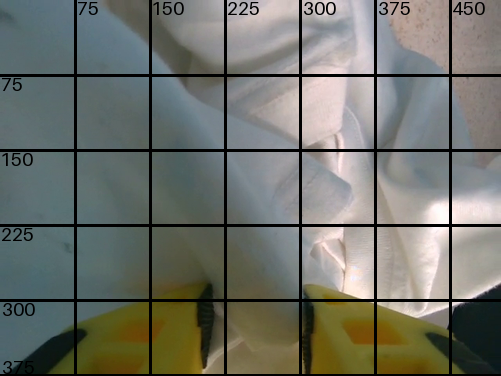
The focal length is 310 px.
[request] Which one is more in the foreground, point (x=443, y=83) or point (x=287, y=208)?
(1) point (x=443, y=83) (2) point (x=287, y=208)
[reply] (2) point (x=287, y=208)
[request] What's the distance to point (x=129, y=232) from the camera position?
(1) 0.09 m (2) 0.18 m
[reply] (1) 0.09 m
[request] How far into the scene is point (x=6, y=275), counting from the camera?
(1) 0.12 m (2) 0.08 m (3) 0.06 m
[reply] (2) 0.08 m
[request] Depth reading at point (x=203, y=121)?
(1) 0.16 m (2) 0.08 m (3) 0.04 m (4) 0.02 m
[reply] (2) 0.08 m
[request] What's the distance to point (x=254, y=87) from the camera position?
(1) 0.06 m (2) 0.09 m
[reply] (2) 0.09 m
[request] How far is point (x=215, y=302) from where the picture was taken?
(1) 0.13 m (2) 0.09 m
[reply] (2) 0.09 m
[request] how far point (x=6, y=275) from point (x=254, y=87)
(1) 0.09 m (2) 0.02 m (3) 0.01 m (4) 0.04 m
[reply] (1) 0.09 m
